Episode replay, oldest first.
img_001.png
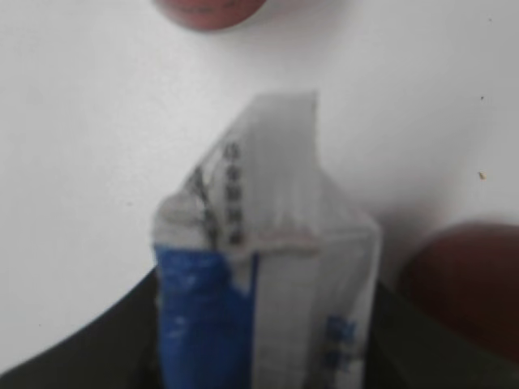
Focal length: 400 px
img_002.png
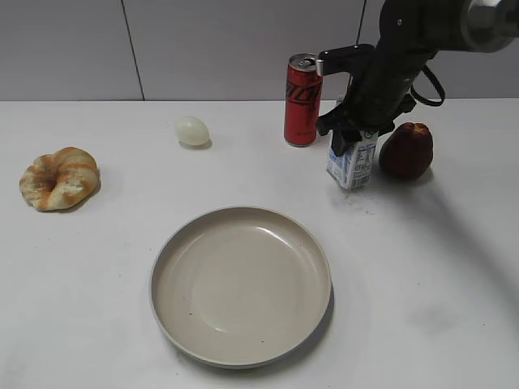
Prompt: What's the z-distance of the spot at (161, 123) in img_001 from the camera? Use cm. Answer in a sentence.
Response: The z-distance from the camera to the spot at (161, 123) in img_001 is 13 cm.

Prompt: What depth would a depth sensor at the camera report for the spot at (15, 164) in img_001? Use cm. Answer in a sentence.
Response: The distance from the camera to the spot at (15, 164) in img_001 is 14 cm.

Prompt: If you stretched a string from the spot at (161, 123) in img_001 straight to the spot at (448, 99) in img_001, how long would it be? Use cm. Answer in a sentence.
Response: The estimated distance from the spot at (448, 99) in img_001 to the spot at (161, 123) in img_001 is 9 cm.

